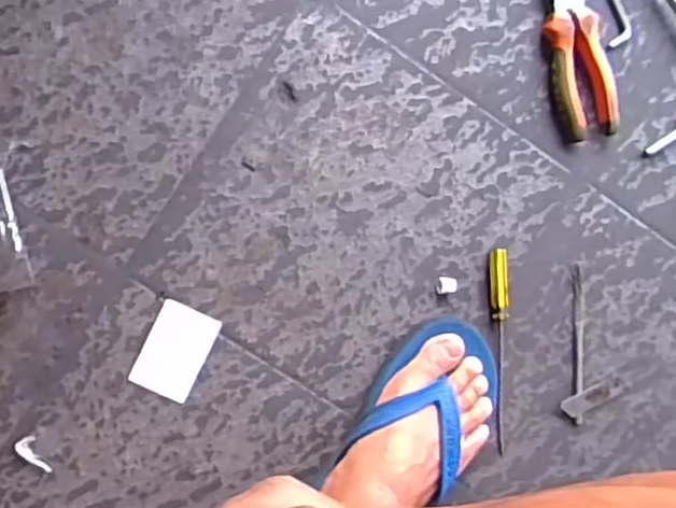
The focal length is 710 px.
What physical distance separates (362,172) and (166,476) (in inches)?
12.26

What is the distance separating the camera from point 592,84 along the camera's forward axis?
2.139 ft

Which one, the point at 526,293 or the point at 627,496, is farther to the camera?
the point at 526,293

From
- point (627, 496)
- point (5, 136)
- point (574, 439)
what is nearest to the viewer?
point (627, 496)

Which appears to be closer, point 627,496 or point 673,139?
point 627,496

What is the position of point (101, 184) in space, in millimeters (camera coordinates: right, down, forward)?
(-199, -58, 602)

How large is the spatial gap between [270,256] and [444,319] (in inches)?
6.33

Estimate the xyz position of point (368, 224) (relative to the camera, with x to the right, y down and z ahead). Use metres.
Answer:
(0.027, -0.026, 0.633)

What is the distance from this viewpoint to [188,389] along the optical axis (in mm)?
607

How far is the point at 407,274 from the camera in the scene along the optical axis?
63.8 centimetres

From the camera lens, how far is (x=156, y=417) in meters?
0.61

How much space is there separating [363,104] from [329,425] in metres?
0.28

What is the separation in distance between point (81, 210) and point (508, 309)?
0.38 meters

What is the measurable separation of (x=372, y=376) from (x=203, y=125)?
264 millimetres

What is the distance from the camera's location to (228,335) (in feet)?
2.02

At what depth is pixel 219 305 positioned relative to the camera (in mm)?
614

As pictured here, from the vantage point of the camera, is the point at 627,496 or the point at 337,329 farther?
the point at 337,329

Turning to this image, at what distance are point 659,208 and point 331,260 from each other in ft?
1.02

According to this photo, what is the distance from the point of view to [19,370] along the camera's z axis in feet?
1.94

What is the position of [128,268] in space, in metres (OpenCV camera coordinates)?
(-0.177, 0.012, 0.604)

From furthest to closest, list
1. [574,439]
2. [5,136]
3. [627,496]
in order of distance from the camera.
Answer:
[574,439] → [5,136] → [627,496]

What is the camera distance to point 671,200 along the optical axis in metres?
0.67

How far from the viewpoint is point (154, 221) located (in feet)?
2.00
